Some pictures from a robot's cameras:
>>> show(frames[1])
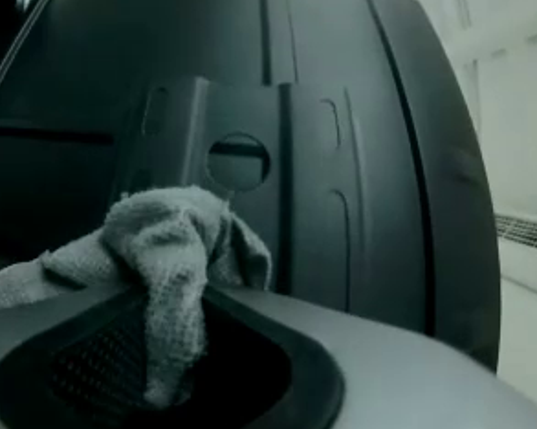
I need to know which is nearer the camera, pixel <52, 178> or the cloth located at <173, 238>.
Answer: Pretty sure it's the cloth located at <173, 238>.
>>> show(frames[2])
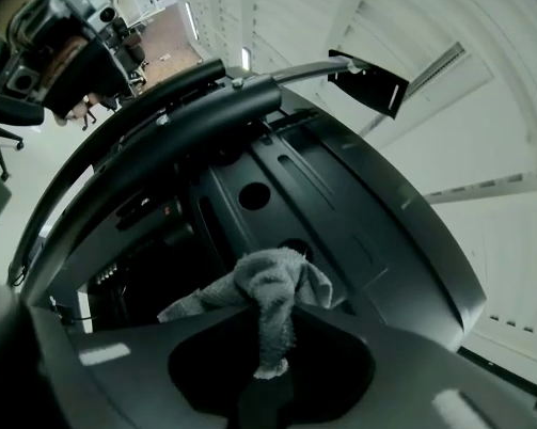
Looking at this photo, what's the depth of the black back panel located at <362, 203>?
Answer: The black back panel located at <362, 203> sits about 21.9 centimetres away.
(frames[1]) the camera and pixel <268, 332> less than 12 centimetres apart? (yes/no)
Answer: yes
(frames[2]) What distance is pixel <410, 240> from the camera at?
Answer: Its depth is about 18.5 centimetres.
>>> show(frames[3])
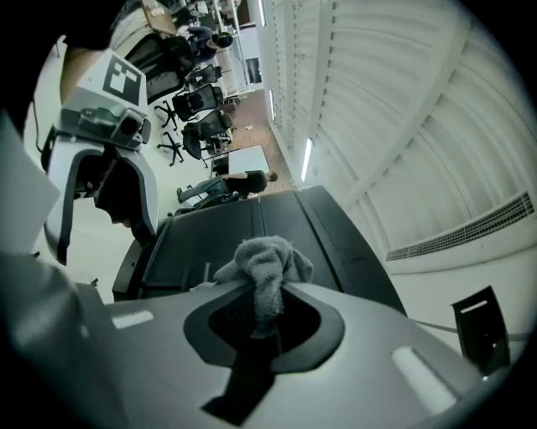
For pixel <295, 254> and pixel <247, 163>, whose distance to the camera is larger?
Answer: Pixel <247, 163> is deeper.
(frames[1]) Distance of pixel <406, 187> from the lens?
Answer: Somewhere near 24.4 centimetres.
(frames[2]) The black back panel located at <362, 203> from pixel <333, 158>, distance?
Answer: 9.8 centimetres
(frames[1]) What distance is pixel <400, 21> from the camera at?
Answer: Depth: 30.9 centimetres.
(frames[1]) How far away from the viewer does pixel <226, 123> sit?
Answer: The depth is 13.2 centimetres.
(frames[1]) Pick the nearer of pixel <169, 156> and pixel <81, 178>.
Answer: Pixel <169, 156> is in front.
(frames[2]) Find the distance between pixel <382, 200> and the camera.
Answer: About 21.8 centimetres.
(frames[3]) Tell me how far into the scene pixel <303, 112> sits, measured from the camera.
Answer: Its depth is about 273.2 centimetres.
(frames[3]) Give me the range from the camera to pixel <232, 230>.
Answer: Looks like 31.5 centimetres.
